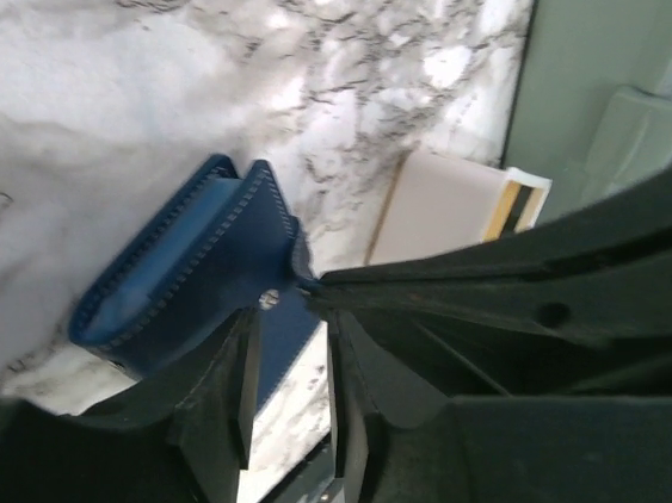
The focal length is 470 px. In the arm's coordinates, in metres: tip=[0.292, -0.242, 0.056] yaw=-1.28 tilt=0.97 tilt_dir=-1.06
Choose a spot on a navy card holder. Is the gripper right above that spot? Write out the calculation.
Navy card holder: at (221, 252)
Going straight down, the gripper lands at: (240, 292)
Error right in the picture ≈ -0.004 m
Error up in the picture ≈ 0.020 m
Picture right, in the arm's axes = (cos(yaw), sin(yaw)) = (cos(-1.28), sin(-1.28)) = (0.287, -0.958)
Picture up, in the arm's axes = (-sin(yaw), cos(yaw)) = (0.958, 0.287)
Move = error right × picture right + error up × picture up = -0.004 × (0.287, -0.958) + 0.020 × (0.958, 0.287) = (0.018, 0.010) m
New position = tip + move = (0.292, -0.242) + (0.018, 0.010) = (0.310, -0.232) m
Distance to move = √(0.018² + 0.010²) = 0.021 m
Lined up (within 0.02 m)? 0.021 ≥ 0.02, so no
